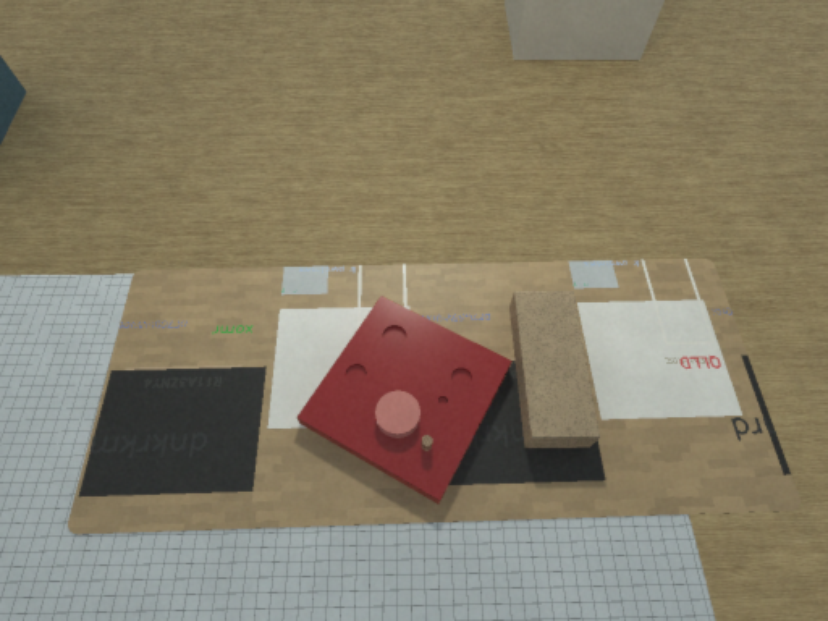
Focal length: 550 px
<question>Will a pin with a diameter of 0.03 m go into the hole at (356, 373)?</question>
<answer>No</answer>
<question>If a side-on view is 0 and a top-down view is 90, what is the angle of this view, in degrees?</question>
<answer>60 degrees</answer>
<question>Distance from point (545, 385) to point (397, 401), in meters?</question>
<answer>0.14 m</answer>
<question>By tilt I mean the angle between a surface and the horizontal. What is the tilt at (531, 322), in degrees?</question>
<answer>0 degrees</answer>
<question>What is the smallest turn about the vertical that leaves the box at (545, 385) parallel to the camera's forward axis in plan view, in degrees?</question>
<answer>2 degrees</answer>
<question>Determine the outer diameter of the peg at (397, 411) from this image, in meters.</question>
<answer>0.04 m</answer>
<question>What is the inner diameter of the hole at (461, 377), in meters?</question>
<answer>0.02 m</answer>
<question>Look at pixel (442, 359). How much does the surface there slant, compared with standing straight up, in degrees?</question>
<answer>90 degrees</answer>
